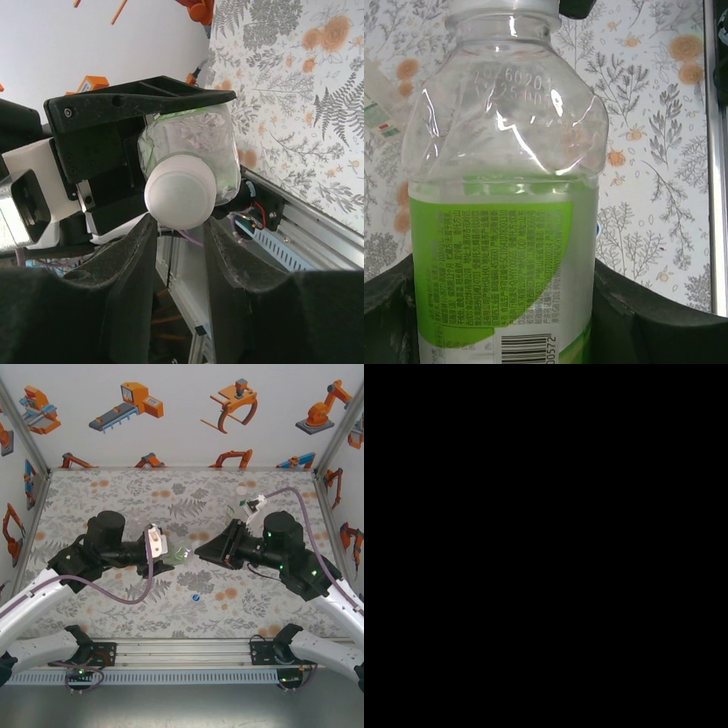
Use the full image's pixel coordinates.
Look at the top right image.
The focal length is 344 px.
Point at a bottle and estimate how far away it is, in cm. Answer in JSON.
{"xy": [505, 169], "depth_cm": 7.8}
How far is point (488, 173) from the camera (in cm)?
7.8
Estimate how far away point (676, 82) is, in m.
0.42
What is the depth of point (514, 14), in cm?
8.5
